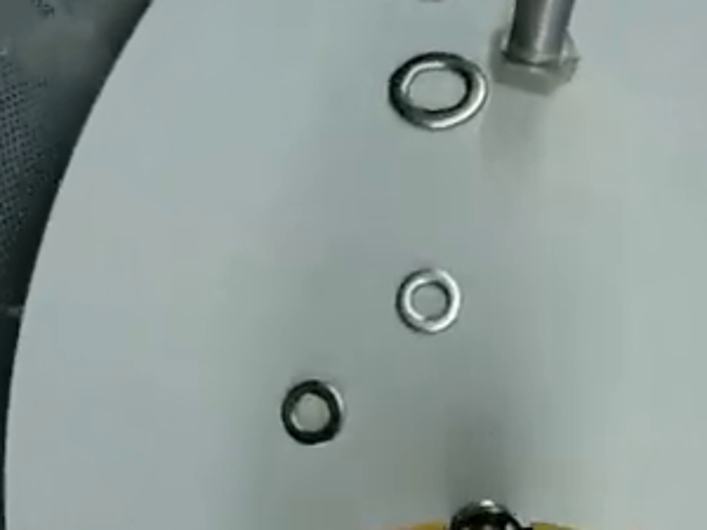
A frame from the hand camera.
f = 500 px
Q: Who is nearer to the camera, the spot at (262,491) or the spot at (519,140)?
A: The spot at (262,491)
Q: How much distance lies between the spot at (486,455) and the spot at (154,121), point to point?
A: 7.3 inches
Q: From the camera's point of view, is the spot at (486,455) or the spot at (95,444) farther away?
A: The spot at (95,444)
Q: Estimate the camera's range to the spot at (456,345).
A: 5.7 inches
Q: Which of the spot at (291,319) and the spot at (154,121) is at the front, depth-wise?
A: The spot at (291,319)
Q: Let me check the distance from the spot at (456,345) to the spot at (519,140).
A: 3.0 inches
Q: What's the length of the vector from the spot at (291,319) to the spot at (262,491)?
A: 2.1 inches
